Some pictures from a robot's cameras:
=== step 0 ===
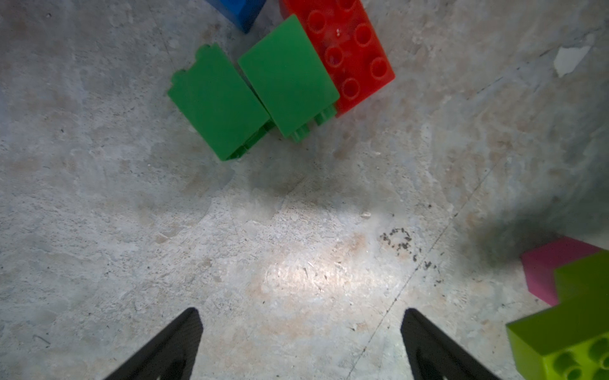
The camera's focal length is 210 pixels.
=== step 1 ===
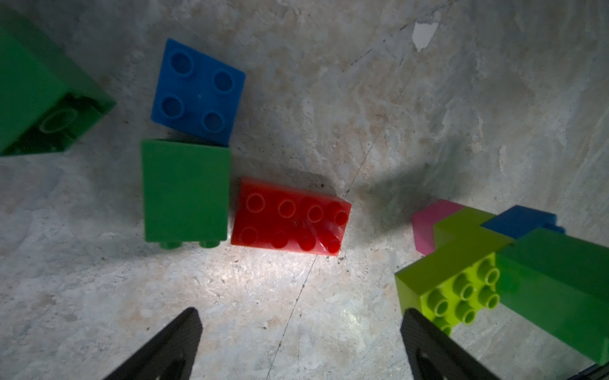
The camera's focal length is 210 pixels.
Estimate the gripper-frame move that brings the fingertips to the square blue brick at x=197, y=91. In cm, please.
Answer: left 4.4 centimeters; up 8.3 centimeters; forward 3.7 centimeters
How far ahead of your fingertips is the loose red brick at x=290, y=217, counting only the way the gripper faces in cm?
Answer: about 3.3 centimeters
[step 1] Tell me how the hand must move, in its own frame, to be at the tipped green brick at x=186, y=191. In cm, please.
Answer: left 4.6 centimeters; up 5.0 centimeters; forward 1.6 centimeters
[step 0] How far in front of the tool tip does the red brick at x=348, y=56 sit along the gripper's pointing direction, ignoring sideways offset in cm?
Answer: about 6.2 centimeters
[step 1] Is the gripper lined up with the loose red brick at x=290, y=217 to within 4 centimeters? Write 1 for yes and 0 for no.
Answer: 1
